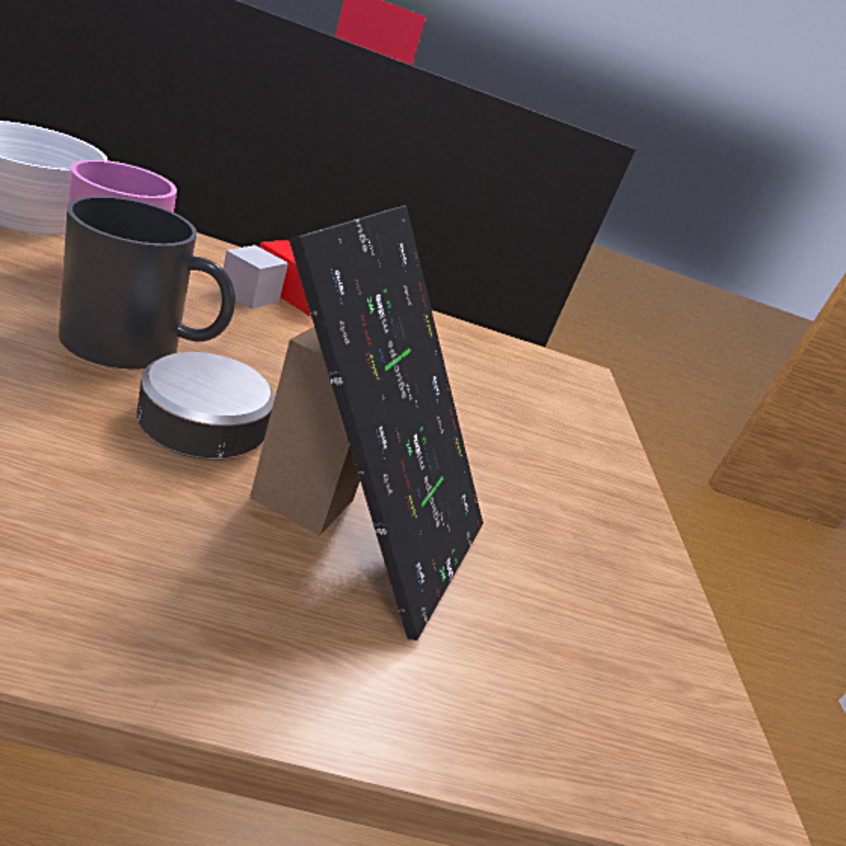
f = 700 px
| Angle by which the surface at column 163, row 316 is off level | 90 degrees |
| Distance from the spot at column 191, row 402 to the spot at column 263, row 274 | 9 inches |
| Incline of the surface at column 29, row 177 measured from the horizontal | 77 degrees |
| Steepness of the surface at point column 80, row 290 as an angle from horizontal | 90 degrees |
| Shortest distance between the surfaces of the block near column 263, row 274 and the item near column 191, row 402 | 6 inches |
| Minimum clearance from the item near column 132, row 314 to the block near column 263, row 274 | 4 inches |
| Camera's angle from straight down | 61 degrees |
